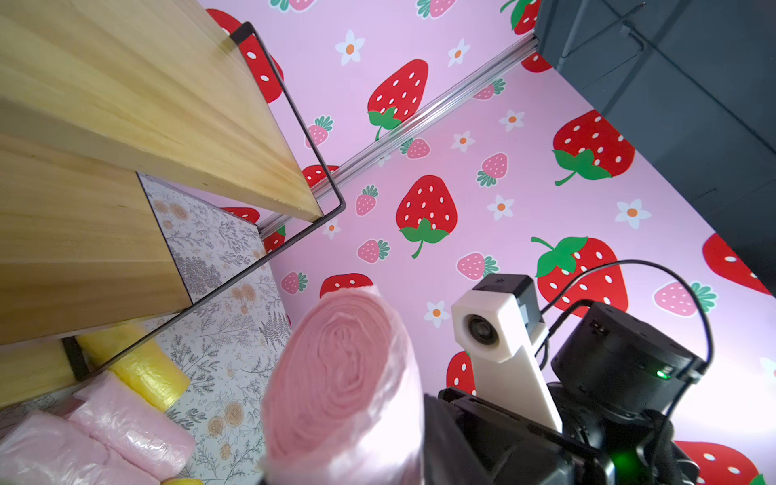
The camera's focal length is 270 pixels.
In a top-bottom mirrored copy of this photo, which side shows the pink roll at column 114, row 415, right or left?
left
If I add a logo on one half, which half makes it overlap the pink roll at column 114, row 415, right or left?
left
